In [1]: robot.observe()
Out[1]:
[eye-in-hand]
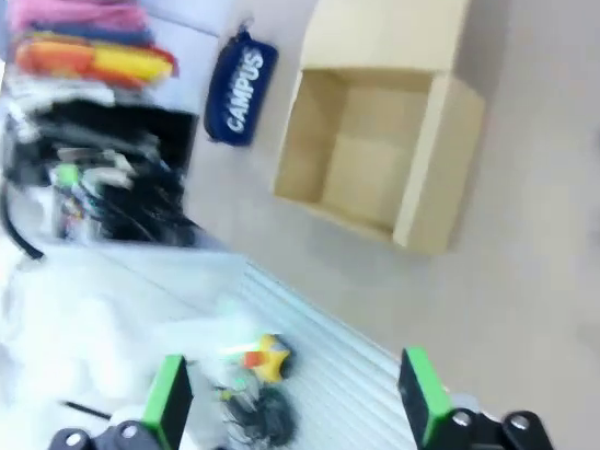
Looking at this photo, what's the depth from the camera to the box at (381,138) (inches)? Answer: 20.5 inches
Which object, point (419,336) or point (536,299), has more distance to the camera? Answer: Point (419,336)
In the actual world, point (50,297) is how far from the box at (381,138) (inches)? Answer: 62.9 inches
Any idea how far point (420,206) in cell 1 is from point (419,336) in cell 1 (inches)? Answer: 6.8 inches
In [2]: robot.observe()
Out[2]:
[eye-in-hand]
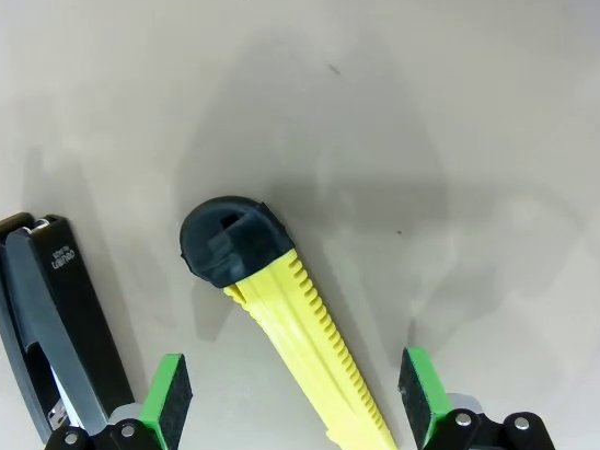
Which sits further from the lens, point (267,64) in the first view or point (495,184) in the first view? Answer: Point (267,64) in the first view
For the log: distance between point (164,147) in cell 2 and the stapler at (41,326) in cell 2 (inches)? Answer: 3.5 inches
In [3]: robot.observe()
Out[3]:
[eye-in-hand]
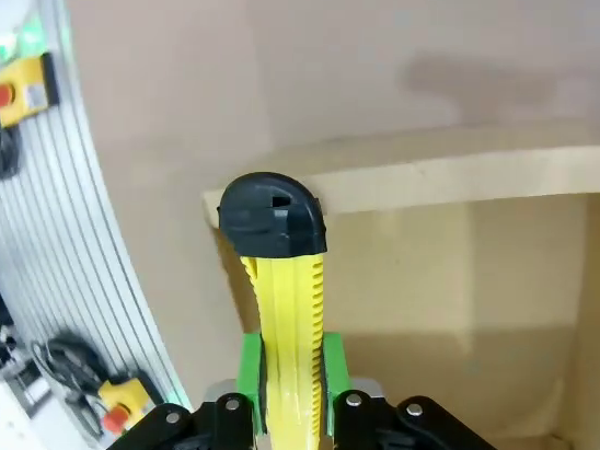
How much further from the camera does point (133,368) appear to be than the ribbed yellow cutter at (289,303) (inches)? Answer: 18.1 inches
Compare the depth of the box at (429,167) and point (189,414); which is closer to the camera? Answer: Point (189,414)
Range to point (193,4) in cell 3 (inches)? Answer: 8.4 inches
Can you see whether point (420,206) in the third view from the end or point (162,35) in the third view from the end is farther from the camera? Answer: Point (162,35) in the third view from the end
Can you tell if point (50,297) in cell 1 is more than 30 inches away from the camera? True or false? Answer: True
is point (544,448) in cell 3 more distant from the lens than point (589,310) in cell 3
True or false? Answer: True
